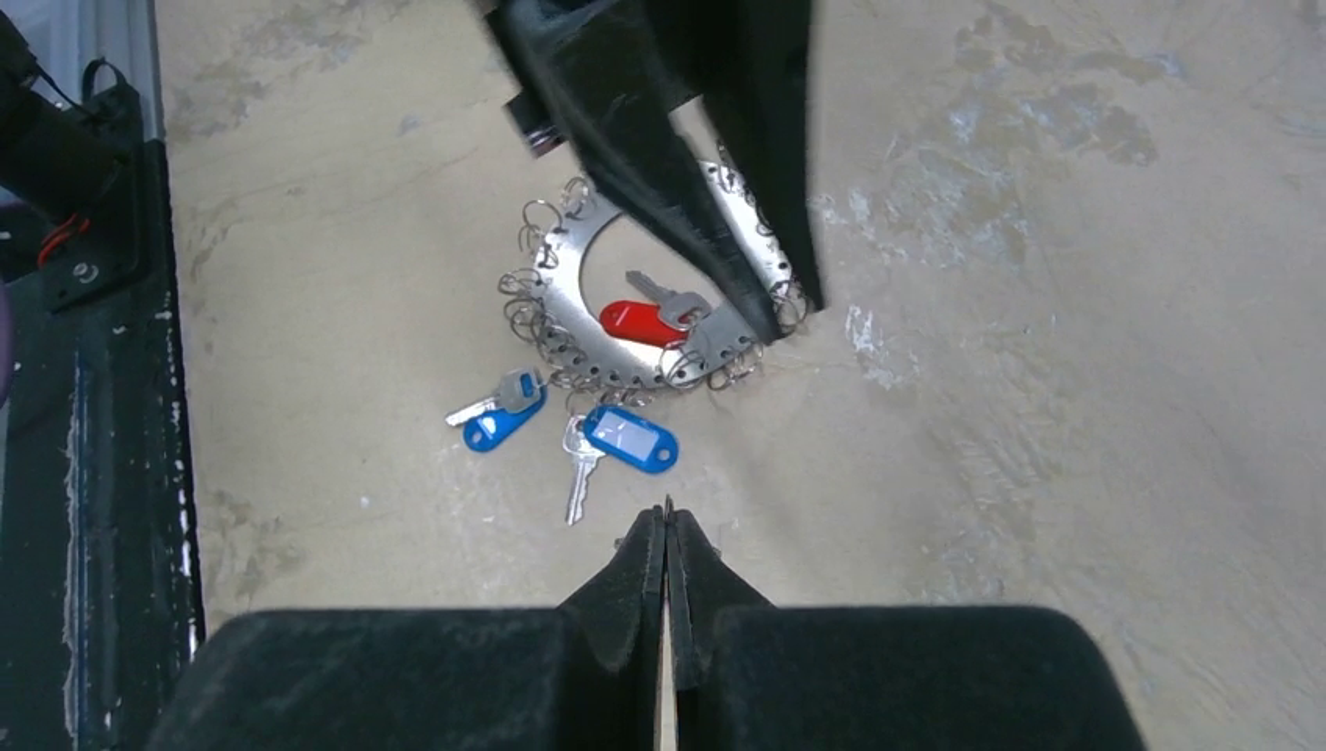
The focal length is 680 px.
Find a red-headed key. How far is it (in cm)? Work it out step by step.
Pixel: (634, 321)
Opposite edges: (601, 313), (685, 332)
Size in pixels = √((685 - 601)² + (332 - 313)²) = 86 px
True size ≈ 4.6 cm
Depth = focal length · true size / size in pixels = 680 · 4.6 / 86 = 36.4 cm
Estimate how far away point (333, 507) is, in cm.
34.6
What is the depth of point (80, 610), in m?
0.35
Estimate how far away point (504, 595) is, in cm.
30.9
